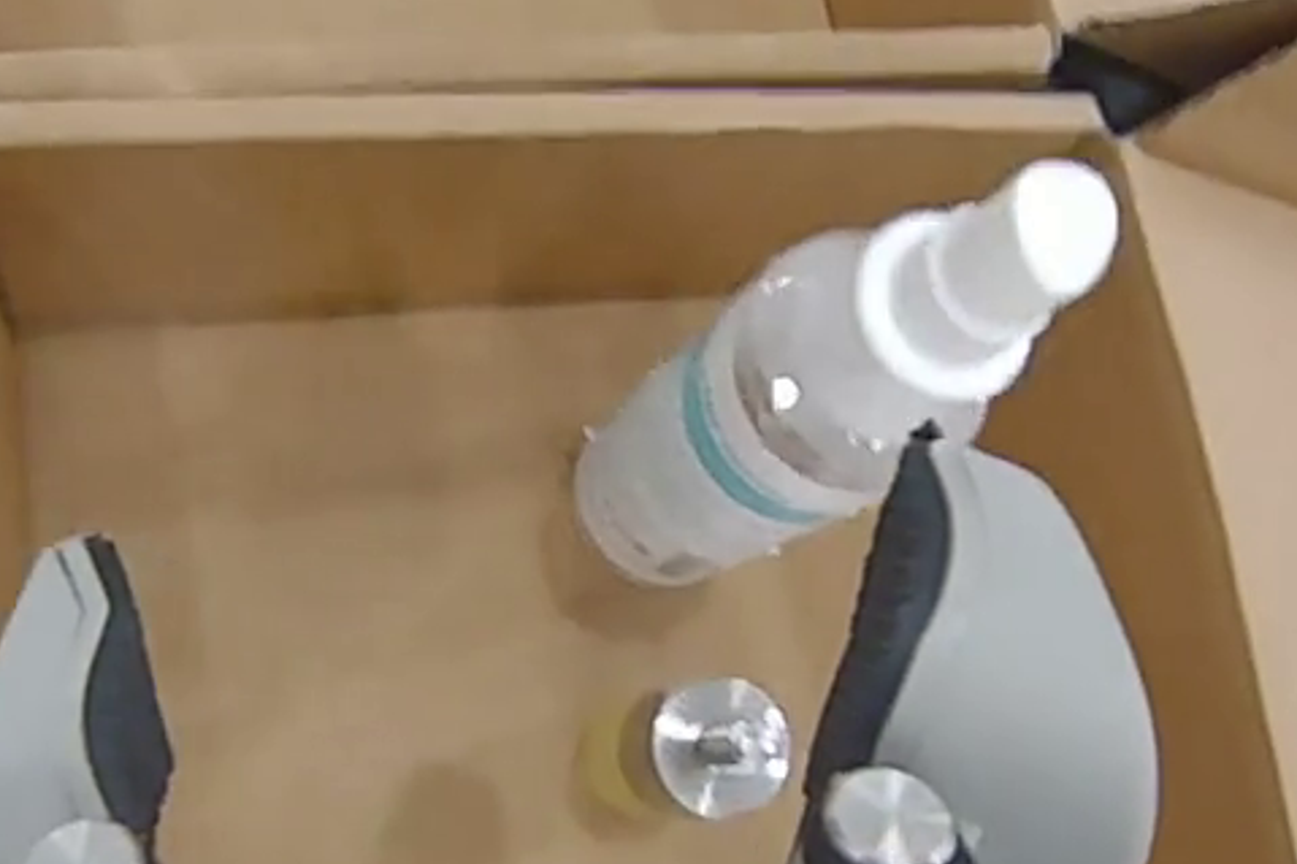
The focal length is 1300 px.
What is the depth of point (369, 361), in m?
0.274
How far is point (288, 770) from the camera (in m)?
0.253
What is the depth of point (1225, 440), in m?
0.243
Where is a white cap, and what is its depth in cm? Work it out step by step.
Pixel: (965, 296)
Edges: (892, 369), (1073, 160)
Size in pixels = √((1073 - 892)² + (369 - 160)²) = 276 px
Real size ≈ 3.4 cm
Depth = focal length · real size / size in pixels = 1300 · 3.4 / 276 = 16.0 cm
